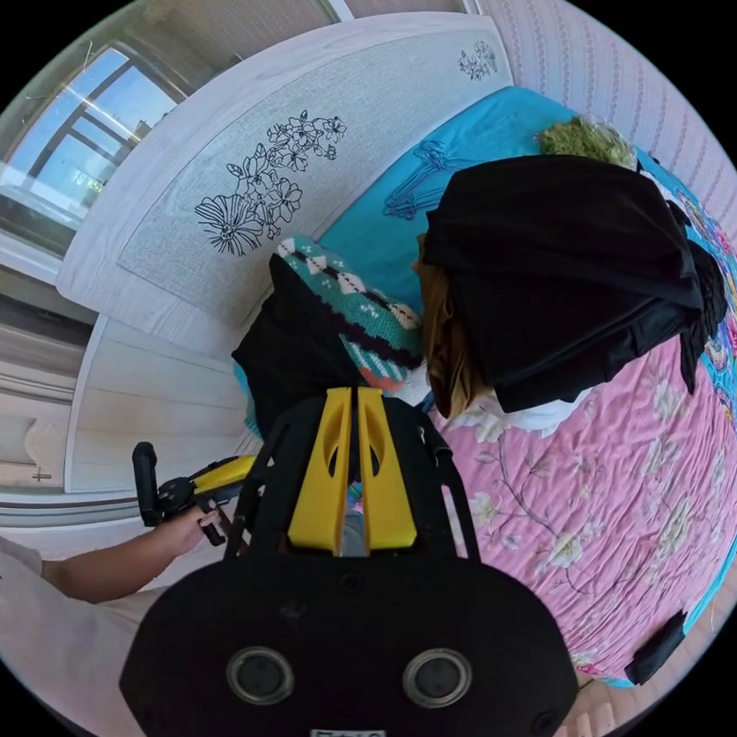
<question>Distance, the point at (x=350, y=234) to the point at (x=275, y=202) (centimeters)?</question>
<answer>approx 24.2 cm</answer>
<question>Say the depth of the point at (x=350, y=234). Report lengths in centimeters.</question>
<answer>It's roughly 68.6 cm from the lens.</answer>
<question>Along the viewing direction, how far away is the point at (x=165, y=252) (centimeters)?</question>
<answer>The point at (x=165, y=252) sits about 40.8 cm away.</answer>
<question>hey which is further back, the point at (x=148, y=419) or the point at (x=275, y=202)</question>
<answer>The point at (x=148, y=419) sits farther back.</answer>
